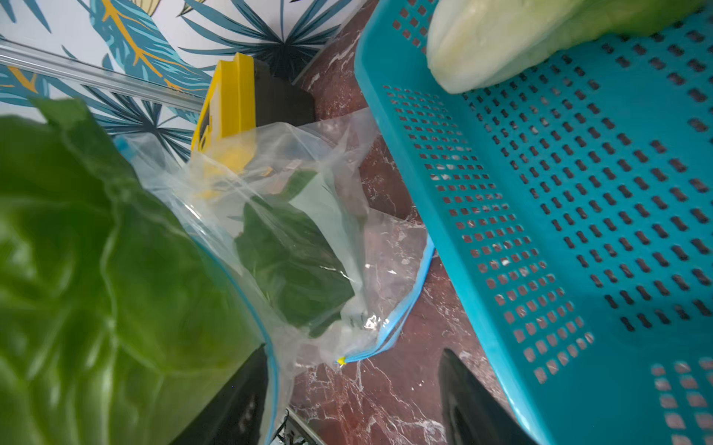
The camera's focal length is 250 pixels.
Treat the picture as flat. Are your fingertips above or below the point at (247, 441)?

above

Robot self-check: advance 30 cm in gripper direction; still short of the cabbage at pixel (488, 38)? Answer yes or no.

no

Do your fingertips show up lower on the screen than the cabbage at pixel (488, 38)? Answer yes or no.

yes

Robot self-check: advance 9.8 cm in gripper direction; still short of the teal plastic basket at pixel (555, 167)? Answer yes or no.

yes

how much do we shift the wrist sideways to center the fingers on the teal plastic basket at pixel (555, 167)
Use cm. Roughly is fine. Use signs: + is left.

-17

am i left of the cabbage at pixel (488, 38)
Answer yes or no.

yes

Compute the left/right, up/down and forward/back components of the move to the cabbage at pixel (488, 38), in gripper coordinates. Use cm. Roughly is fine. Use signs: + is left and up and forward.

-10, 12, 16

